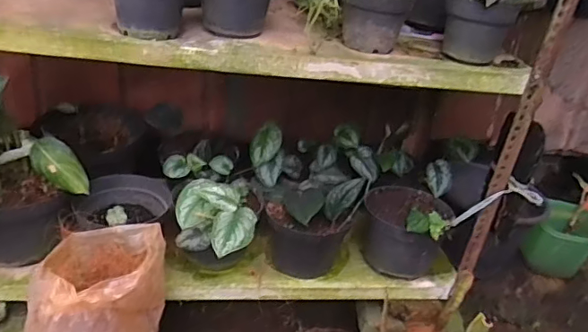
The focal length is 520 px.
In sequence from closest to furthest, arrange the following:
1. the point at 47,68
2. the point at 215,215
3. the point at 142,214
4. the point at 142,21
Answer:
the point at 142,21
the point at 215,215
the point at 142,214
the point at 47,68

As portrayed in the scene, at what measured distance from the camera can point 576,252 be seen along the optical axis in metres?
1.382

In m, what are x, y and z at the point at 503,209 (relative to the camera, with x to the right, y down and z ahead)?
(0.378, 0.079, 0.951)

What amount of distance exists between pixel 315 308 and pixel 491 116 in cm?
69.3

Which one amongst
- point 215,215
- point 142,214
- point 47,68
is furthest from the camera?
point 47,68

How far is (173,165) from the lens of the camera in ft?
3.177

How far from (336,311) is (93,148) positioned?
66.5cm

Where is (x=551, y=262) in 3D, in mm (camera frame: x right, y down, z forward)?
(694, 260, 1418)

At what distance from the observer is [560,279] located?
1.433 metres

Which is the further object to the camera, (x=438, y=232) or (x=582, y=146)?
(x=582, y=146)

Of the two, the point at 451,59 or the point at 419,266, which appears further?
the point at 419,266

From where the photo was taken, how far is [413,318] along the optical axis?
3.479 feet

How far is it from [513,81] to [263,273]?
0.564 m

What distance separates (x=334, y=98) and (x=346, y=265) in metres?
0.354

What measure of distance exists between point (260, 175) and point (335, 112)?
8.92 inches

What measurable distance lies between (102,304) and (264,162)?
42.7cm

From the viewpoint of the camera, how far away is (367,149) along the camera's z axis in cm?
106.8

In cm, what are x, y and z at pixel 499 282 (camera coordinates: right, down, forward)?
(55.3, 31.2, 141.4)

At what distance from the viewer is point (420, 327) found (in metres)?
1.019

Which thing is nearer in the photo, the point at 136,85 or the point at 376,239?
the point at 376,239

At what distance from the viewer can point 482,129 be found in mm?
1445

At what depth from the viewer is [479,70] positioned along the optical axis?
2.684 feet

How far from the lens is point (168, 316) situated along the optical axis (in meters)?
1.170
